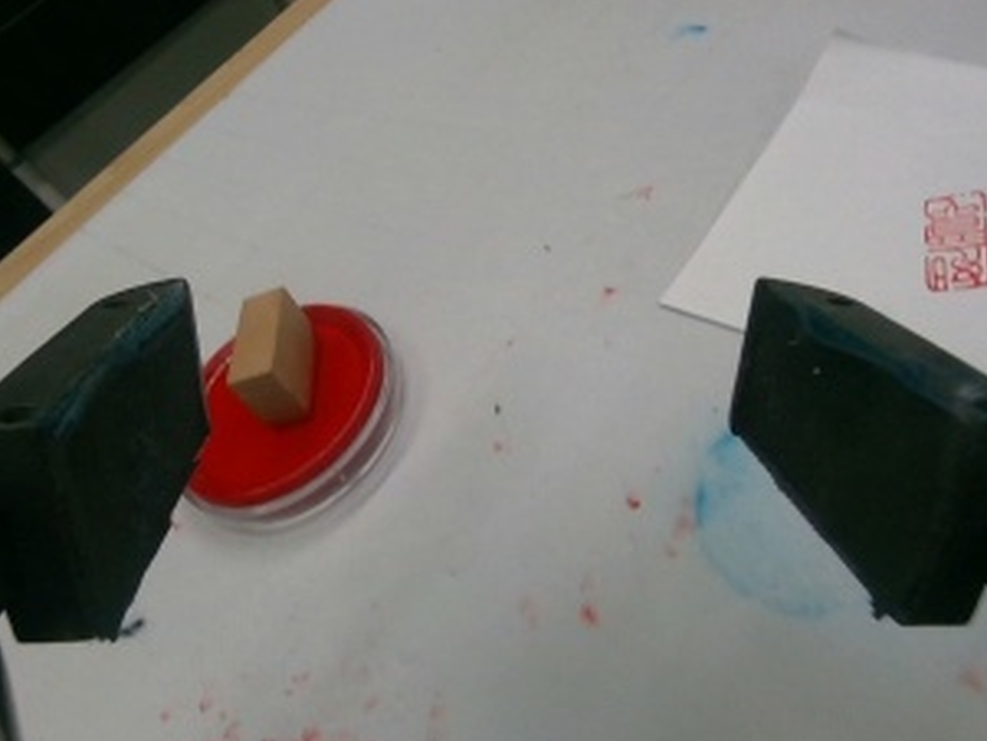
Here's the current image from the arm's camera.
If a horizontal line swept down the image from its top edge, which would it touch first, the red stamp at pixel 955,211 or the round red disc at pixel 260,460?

The red stamp

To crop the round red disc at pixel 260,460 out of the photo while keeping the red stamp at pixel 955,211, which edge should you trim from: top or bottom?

Bottom

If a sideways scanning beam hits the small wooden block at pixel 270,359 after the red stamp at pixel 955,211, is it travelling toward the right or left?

Left

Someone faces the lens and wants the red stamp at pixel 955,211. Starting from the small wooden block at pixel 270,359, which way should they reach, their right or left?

Left

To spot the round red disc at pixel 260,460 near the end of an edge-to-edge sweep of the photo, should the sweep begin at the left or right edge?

Right

